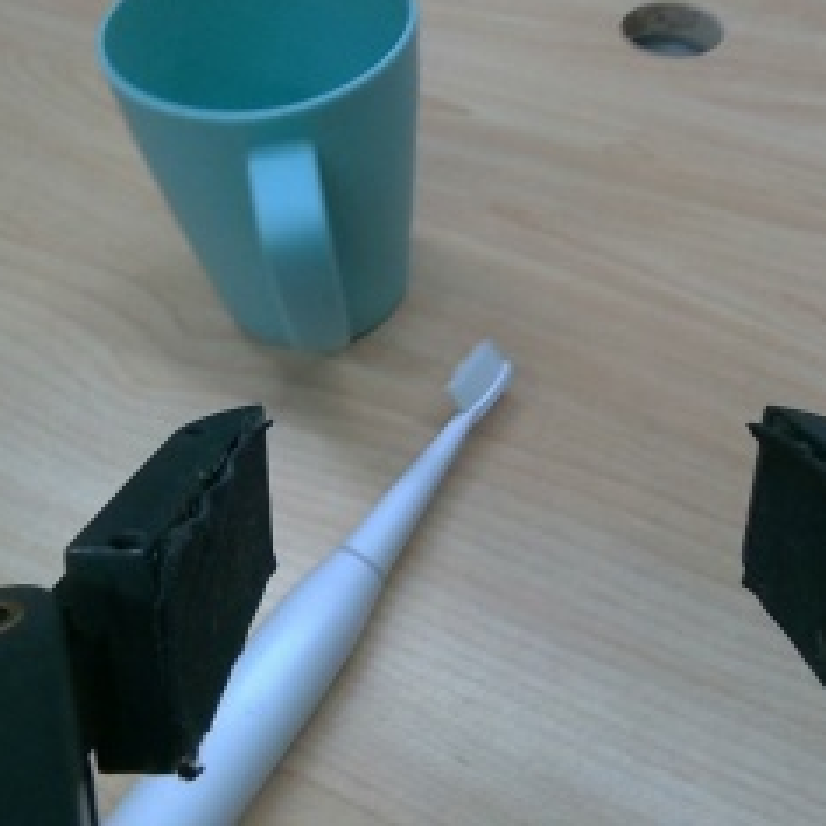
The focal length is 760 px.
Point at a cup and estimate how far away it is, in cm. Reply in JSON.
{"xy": [260, 75], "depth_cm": 25.1}
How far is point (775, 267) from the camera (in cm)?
28.3
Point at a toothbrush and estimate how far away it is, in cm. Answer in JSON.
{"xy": [302, 642], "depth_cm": 19.0}
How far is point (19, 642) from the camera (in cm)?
6.2
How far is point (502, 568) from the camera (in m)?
0.221
